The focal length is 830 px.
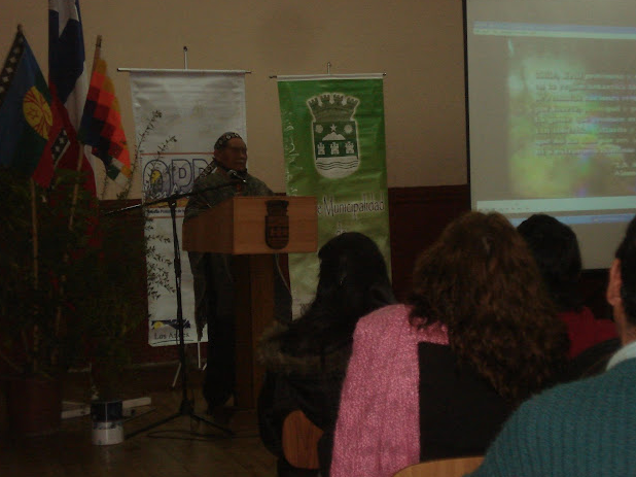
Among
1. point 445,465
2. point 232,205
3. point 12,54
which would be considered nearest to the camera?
point 445,465

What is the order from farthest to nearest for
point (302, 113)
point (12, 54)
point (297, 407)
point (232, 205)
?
point (302, 113)
point (12, 54)
point (232, 205)
point (297, 407)

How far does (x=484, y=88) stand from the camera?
5278 mm

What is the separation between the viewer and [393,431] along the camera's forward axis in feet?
5.70

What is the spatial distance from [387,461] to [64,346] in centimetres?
330

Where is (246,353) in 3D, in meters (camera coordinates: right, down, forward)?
(-0.39, 0.63, 4.57)

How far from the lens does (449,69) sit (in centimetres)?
743

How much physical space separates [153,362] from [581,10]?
4.03 meters

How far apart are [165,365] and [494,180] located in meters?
2.96

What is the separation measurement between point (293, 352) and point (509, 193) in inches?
130

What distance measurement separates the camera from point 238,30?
22.6 feet

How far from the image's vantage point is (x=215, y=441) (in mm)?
4328

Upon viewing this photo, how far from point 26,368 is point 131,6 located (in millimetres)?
3157

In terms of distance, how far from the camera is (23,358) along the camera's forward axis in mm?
6030

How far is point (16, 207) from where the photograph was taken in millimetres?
4625

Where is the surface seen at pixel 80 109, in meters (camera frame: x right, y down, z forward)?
(-1.44, -0.78, 5.04)

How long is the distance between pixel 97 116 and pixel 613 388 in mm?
4511

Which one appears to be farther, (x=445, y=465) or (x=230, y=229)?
(x=230, y=229)

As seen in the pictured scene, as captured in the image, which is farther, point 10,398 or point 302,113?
point 302,113

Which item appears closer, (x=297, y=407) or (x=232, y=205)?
(x=297, y=407)

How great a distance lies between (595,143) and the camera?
212 inches

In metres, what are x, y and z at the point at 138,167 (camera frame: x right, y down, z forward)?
(-1.35, -0.53, 6.24)

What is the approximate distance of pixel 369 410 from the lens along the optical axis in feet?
5.81
